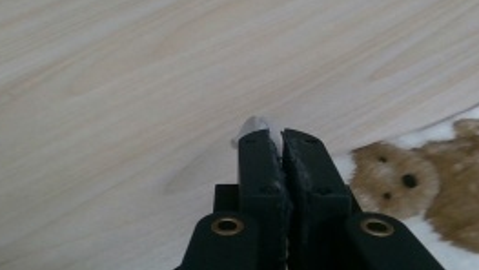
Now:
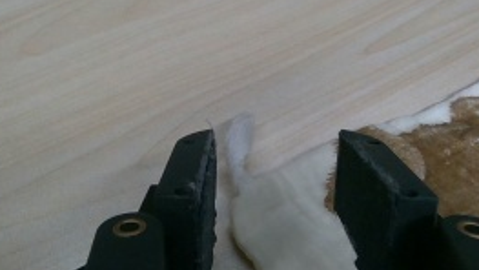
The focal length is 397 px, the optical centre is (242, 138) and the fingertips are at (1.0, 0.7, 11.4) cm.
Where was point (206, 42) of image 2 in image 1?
[224, 76]
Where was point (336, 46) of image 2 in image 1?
[342, 74]
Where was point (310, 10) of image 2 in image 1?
[319, 39]
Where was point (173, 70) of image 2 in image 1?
[195, 103]
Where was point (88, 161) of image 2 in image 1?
[124, 187]
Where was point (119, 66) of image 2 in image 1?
[148, 102]
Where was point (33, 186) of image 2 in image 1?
[80, 210]
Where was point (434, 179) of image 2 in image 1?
[446, 194]
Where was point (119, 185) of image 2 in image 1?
[150, 208]
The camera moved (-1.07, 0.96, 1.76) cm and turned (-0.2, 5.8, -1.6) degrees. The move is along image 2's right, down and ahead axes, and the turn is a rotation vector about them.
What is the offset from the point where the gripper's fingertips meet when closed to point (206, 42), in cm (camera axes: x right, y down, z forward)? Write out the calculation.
In image 1: (224, 76)
Lens distortion: small
With the camera's turn undone = (224, 76) rotated by (0.2, -5.8, 1.6) degrees = (185, 73)
Parallax in y = 73 - 42 = 31 px
Pixels from centre = 73 - 138 = -65 px
Depth = (focal length × move down - pixels from centre × move ahead) / parallax = (397 × 0.96 - (-65) × 1.76) / 31 = (381.12 - (-114.4)) / 31 = 495.52 / 31 = 16.0 cm
Right of the camera = (x - centre x) × depth / focal length = (206 - 242) × 16.0 / 397 = -1.5 cm
Down from the camera = (y - centre y) × depth / focal length = (42 - 138) × 16.0 / 397 = -3.9 cm
From the fingertips = (right, down, depth) - fingertips = (-1.5, -3.9, 16.0) - (1.0, 0.7, 11.4) = (-2.5, -4.6, 4.6) cm
If I closed now, would that point be between the fingertips? no
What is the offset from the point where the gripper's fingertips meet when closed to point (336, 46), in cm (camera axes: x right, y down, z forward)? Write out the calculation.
In image 1: (342, 74)
Lens distortion: small
With the camera's turn undone = (342, 74) rotated by (0.2, -5.8, 1.6) degrees = (302, 76)
Parallax in x = 302 - 336 = -34 px
Pixels from centre = 302 - 242 = 60 px
Depth = (focal length × move right - pixels from centre × move ahead) / parallax = (397 × (-1.07) - 60 × 1.76) / (-34) = (-424.79 - 105.6) / (-34) = -530.39 / (-34) = 15.6 cm
Right of the camera = (x - centre x) × depth / focal length = (336 - 242) × 15.6 / 397 = 3.7 cm
Down from the camera = (y - centre y) × depth / focal length = (46 - 138) × 15.6 / 397 = -3.6 cm
From the fingertips = (right, down, depth) - fingertips = (3.7, -3.6, 15.6) - (1.0, 0.7, 11.4) = (2.7, -4.3, 4.2) cm
If I closed now, would that point be between the fingertips? no
